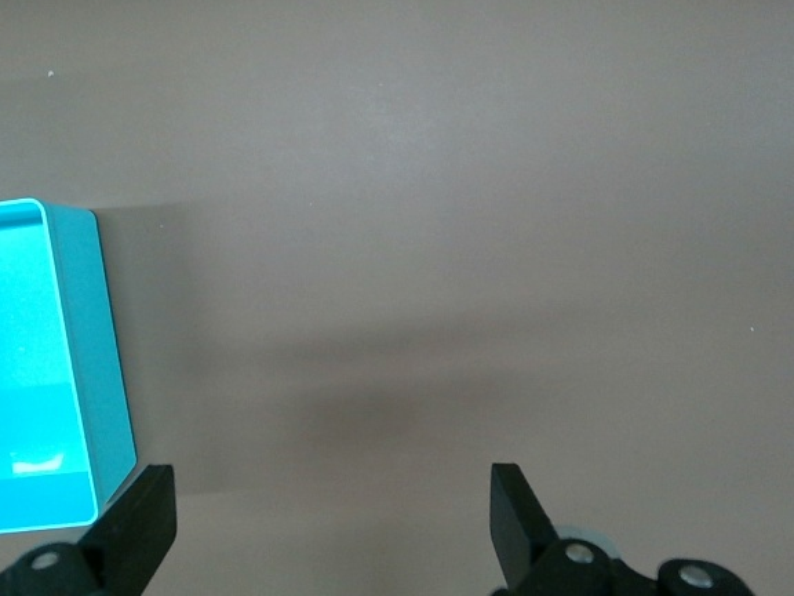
(1) In gripper-forward terms, how far away is the turquoise bin near <77, 334> from the tips? (Unit: inches)
Solution: 14
(2) Does the turquoise bin near <77, 334> appear on the right-hand side relative to the gripper?
Solution: nope
